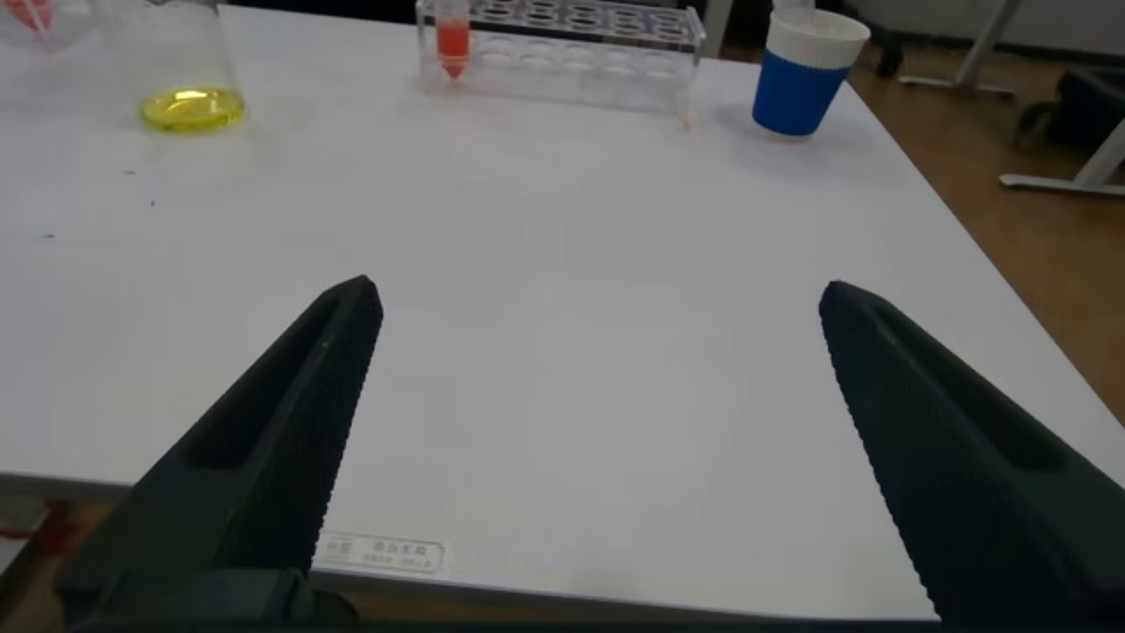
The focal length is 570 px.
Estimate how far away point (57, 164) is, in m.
0.380
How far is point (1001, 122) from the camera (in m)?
2.430
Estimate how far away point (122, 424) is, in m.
0.243
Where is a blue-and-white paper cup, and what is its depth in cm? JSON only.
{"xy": [814, 46], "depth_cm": 43.5}
